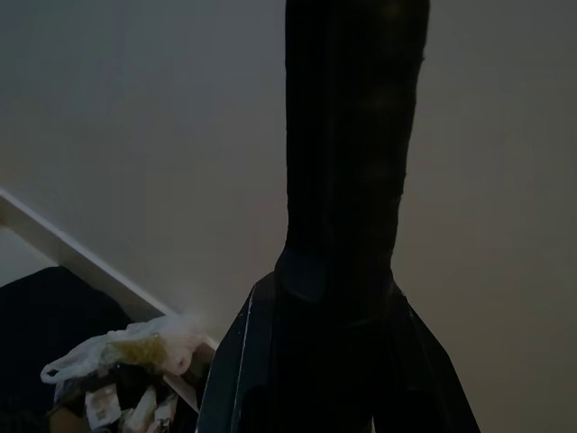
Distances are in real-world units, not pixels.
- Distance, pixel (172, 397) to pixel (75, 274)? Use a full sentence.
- A straight line from pixel (172, 397) to pixel (75, 274) would be 42.1 centimetres long.
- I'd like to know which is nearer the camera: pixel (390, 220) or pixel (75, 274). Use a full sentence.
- Looking at pixel (390, 220) and pixel (75, 274), the camera sits closer to pixel (390, 220).
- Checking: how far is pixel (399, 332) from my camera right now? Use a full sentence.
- Looking through the camera, pixel (399, 332) is about 7.2 centimetres away.
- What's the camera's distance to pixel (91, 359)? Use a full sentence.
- Pixel (91, 359) lies at roughly 63.5 centimetres from the camera.
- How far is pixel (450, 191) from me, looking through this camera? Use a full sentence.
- The camera sees pixel (450, 191) at a depth of 46.1 centimetres.
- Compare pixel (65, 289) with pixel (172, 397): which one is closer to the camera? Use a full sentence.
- Between pixel (65, 289) and pixel (172, 397), the one that comes first in depth is pixel (172, 397).
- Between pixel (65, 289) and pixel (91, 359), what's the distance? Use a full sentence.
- The distance from pixel (65, 289) to pixel (91, 359) is 27.6 centimetres.
